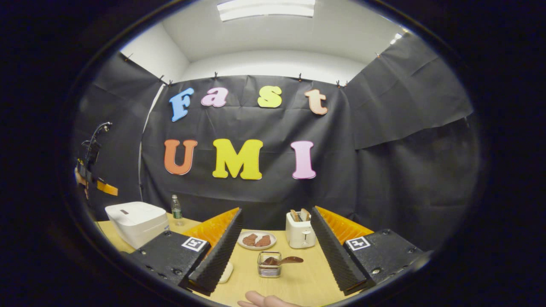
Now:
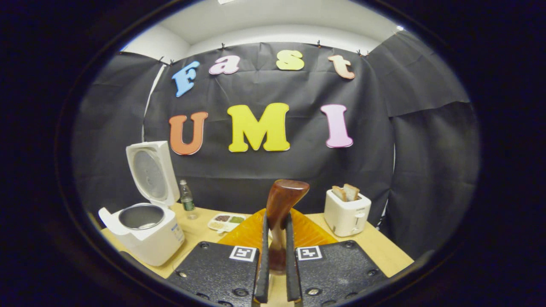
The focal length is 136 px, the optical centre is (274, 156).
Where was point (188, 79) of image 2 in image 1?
[183, 106]
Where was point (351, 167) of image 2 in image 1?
[316, 195]
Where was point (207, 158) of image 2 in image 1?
[194, 180]
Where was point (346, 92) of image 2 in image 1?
[317, 128]
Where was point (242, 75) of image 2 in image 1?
[228, 110]
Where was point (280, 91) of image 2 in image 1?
[258, 128]
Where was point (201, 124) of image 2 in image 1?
[191, 150]
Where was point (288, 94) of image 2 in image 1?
[264, 131]
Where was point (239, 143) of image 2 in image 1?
[221, 170]
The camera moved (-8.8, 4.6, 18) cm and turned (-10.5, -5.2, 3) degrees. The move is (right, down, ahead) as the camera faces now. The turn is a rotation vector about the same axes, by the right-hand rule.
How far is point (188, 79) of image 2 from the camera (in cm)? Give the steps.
Same point in image 1: (183, 106)
Lens distortion: too large to triangulate
Depth ≈ 75.7 cm
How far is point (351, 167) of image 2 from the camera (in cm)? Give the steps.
Same point in image 1: (316, 195)
Lens distortion: too large to triangulate
Depth ≈ 74.9 cm
